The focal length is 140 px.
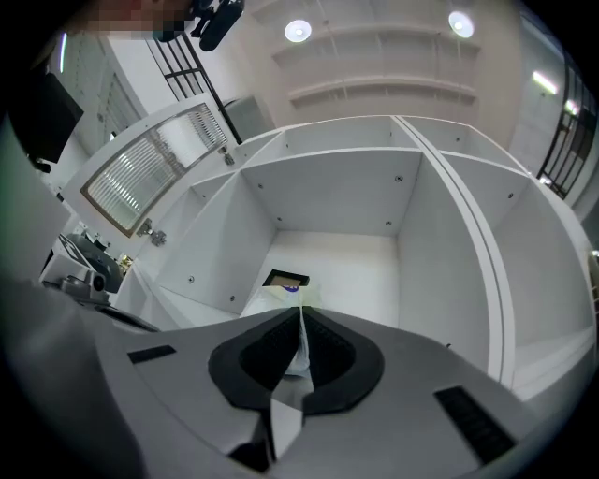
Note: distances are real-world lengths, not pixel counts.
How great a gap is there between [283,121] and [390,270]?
4023 mm

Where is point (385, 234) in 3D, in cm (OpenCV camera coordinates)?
(23.2, -1.0, 35.7)

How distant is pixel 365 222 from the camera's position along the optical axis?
0.346 m

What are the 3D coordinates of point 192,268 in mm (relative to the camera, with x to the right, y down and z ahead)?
(-209, 60, 228)

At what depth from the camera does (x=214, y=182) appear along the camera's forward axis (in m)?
0.382

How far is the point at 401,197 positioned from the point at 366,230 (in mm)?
136

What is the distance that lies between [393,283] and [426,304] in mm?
146

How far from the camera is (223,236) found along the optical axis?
0.969 ft

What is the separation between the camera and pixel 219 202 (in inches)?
10.96

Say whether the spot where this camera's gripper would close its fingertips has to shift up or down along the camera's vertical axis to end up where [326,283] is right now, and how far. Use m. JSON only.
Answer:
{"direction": "down", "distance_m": 0.063}

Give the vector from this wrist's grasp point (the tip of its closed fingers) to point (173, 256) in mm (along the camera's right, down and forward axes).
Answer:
(-216, -20, 89)

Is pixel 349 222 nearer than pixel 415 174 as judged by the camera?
No

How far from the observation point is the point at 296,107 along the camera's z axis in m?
2.777

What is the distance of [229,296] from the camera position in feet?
1.036

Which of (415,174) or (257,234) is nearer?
(415,174)

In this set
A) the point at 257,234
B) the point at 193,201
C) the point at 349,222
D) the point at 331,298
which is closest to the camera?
the point at 331,298

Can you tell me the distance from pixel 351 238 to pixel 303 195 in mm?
185

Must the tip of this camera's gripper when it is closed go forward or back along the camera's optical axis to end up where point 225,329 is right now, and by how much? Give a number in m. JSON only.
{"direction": "back", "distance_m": 0.047}

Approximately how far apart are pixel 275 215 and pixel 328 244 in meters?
0.187

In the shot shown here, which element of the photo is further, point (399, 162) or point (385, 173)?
point (385, 173)

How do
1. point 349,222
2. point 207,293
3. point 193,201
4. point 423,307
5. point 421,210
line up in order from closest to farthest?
point 423,307, point 421,210, point 207,293, point 349,222, point 193,201

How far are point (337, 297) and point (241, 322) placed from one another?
0.938 feet

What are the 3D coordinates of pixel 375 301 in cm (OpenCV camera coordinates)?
(16.9, 14.5, 28.2)

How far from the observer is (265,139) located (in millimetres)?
533

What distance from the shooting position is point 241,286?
1.154 ft

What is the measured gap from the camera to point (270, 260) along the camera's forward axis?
434mm

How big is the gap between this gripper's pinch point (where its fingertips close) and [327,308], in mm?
239
